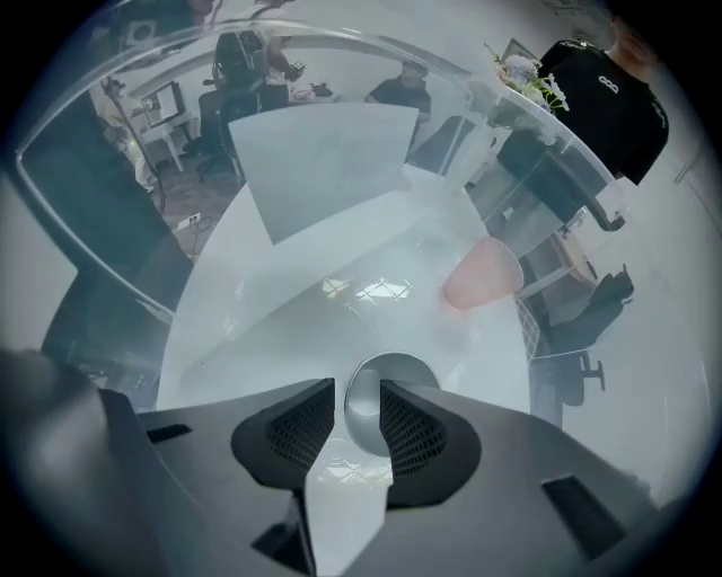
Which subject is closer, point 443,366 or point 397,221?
point 443,366

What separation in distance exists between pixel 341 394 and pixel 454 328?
7.57 inches

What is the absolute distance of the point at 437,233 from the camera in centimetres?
32.7

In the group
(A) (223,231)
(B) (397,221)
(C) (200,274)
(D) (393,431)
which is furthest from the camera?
(B) (397,221)

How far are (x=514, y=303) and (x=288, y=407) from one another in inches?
17.34

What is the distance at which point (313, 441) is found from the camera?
0.079m

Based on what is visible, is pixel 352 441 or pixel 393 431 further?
pixel 352 441

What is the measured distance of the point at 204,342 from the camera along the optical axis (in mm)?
176

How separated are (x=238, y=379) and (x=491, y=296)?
1.105 ft

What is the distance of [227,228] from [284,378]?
268 millimetres

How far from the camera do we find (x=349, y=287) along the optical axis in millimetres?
241

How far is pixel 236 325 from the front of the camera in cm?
19.3

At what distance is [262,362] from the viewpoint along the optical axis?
0.183 m

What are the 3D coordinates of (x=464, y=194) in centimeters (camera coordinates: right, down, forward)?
(33.9, -31.8, 43.7)

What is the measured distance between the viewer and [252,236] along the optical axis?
250 mm

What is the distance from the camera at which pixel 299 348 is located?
0.647ft

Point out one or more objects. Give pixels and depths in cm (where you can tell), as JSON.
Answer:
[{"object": "bin", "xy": [135, 225]}, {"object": "pink cup", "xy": [483, 277], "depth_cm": 18.8}, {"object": "grey metal cup", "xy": [385, 369]}]

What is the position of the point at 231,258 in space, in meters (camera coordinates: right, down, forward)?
(-0.192, -0.058, 0.228)
